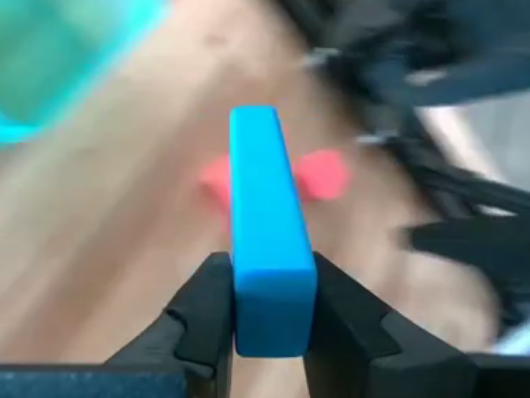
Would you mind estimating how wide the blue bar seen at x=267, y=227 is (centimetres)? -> 1.5 centimetres
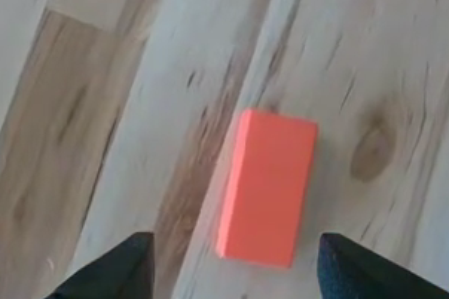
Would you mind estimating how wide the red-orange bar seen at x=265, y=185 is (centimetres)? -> 3.1 centimetres
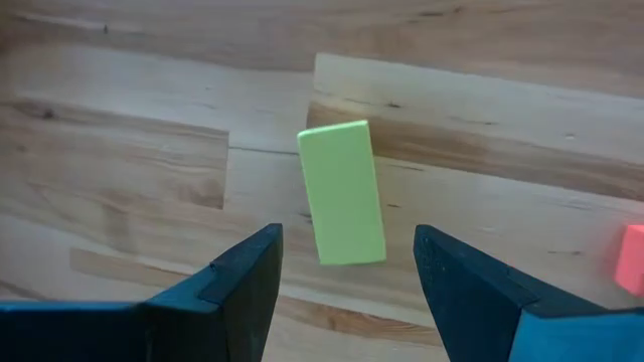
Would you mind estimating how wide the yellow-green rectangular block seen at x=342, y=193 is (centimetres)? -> 3.1 centimetres
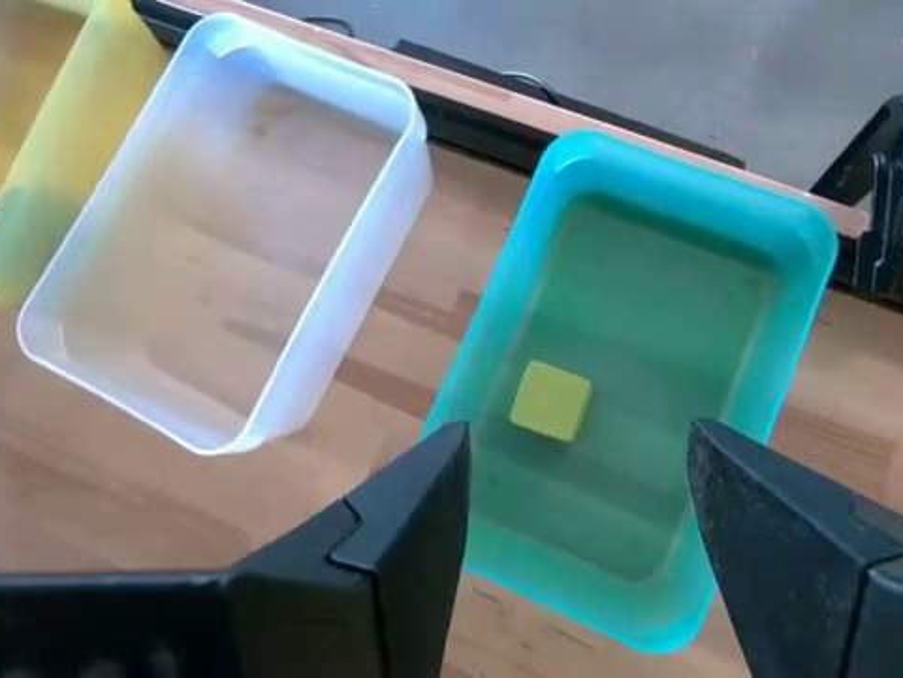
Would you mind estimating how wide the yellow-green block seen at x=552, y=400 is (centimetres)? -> 3.2 centimetres
